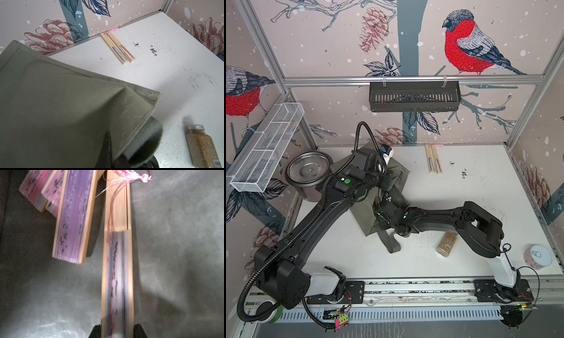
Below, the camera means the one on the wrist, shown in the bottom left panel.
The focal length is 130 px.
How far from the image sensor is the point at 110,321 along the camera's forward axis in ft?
0.298

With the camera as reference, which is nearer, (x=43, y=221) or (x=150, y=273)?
(x=150, y=273)

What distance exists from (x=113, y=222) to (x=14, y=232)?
10.3 cm

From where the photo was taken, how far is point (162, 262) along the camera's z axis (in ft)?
0.351

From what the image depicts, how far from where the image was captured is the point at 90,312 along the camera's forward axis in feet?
0.350

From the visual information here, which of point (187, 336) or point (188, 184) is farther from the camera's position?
point (188, 184)

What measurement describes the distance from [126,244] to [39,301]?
0.092 m

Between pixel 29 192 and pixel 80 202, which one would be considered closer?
pixel 80 202

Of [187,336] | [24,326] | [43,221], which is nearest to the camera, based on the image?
[187,336]

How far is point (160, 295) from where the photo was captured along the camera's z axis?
10.1 cm

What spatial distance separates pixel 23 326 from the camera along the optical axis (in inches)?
4.36

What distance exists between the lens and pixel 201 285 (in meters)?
0.097

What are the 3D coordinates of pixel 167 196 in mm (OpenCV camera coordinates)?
(53, -51, 119)

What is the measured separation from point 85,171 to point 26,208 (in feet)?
0.251

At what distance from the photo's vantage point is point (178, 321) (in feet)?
0.309

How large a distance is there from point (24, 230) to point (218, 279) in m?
0.183

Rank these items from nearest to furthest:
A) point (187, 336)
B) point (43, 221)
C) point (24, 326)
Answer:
point (187, 336), point (24, 326), point (43, 221)

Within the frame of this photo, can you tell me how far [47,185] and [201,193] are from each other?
0.464ft

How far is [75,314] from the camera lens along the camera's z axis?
10.8 cm

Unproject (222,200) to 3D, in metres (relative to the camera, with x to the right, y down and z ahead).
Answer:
(0.099, -0.044, 0.109)

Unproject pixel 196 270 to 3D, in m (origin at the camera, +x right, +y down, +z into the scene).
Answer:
(0.070, 0.013, 0.100)

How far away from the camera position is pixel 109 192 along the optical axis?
0.122 m

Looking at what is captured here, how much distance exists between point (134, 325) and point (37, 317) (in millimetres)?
85
